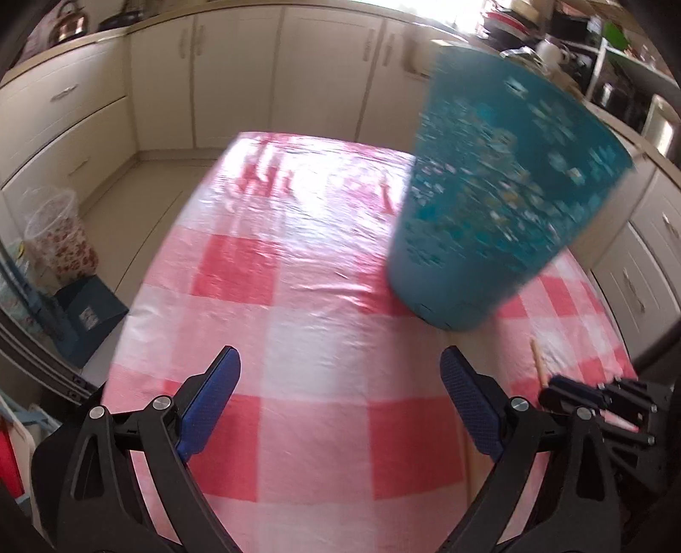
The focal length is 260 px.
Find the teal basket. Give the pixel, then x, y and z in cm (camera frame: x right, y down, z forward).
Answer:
(489, 204), at (6.5, -3.1, 9.7)

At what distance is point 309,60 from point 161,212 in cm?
79.6

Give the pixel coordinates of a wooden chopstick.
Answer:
(539, 360)

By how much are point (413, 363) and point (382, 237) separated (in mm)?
112

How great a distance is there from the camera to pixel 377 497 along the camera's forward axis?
0.09 metres

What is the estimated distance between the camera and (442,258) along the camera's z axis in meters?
0.13

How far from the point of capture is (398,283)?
0.17 meters

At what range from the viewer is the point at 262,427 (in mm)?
107

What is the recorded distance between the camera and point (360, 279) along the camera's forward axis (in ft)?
0.60

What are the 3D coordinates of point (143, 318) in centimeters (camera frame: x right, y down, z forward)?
(-11.8, 2.5, 12.4)

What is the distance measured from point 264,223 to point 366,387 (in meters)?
0.14

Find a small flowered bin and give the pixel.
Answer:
(59,238)

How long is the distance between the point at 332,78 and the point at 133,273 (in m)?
0.97

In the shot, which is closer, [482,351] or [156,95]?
[482,351]

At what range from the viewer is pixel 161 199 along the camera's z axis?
840 mm

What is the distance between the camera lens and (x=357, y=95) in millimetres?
835

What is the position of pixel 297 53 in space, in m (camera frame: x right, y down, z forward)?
(-0.154, -0.826, 0.699)

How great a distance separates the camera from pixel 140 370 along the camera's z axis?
4.12 inches

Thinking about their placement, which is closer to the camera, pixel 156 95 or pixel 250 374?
pixel 250 374

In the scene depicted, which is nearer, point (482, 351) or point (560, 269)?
point (482, 351)
